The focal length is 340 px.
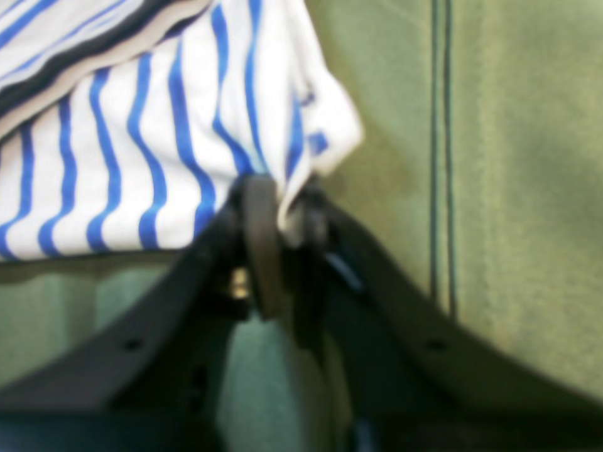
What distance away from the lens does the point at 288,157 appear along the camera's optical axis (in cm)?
11.0

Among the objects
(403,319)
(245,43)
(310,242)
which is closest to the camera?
(403,319)

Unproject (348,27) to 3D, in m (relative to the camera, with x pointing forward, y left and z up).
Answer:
(0.127, -0.017, 0.073)

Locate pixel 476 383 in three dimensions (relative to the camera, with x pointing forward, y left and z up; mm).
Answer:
(51, -26, -23)

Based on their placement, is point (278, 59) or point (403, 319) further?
point (278, 59)

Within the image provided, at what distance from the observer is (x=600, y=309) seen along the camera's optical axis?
0.10 metres

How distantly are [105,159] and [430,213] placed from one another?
12.0 cm

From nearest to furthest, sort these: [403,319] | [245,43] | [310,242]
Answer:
1. [403,319]
2. [310,242]
3. [245,43]

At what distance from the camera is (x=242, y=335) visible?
114mm

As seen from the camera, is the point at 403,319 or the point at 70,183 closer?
the point at 403,319

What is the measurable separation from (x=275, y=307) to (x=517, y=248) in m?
0.07

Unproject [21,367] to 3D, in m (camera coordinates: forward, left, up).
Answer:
(0.131, 0.112, -0.057)

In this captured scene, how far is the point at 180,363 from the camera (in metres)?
0.06

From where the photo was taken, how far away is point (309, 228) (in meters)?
0.10

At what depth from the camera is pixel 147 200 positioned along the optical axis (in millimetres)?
123

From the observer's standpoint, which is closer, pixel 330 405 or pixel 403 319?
pixel 403 319

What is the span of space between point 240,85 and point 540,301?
0.12 m

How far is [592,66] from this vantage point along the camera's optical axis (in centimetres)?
11.0

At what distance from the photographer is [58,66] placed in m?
0.13

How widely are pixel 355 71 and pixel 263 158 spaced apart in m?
0.05

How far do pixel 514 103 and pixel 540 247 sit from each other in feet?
0.15

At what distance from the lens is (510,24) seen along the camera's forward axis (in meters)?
0.12

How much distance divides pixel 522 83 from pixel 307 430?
13.1 centimetres
